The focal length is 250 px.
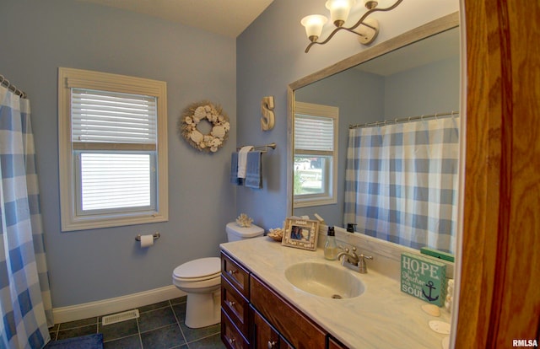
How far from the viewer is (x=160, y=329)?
2.06m

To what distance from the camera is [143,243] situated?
2301 millimetres

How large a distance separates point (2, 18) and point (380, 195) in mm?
2966

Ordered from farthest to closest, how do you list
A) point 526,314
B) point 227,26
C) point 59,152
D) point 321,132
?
1. point 227,26
2. point 59,152
3. point 321,132
4. point 526,314

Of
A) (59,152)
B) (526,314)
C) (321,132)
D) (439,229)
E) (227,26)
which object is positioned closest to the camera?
(526,314)

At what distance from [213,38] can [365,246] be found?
2.53m

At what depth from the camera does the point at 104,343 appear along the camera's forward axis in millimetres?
1868

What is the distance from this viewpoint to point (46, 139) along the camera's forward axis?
2027mm

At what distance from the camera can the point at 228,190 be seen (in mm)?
2816

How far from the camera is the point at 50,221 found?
2.05 metres

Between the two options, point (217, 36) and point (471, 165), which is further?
point (217, 36)

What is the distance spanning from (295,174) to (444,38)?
3.79ft

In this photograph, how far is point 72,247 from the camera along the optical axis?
2133 mm

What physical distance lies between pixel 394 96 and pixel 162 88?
6.86ft

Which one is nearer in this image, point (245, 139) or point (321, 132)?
point (321, 132)

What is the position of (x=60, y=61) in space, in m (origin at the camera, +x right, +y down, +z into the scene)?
(-1.74, -0.93, 2.05)

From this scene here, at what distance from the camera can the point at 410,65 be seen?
1.17 m

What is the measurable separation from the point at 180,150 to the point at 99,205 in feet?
2.89

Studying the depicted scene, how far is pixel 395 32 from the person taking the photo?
1.19 meters

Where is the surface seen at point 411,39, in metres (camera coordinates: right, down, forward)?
(0.64, -0.62, 1.13)

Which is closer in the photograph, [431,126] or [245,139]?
[431,126]

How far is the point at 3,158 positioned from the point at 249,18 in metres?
2.19

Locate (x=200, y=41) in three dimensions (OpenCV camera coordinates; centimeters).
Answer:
(-73, -139, 259)
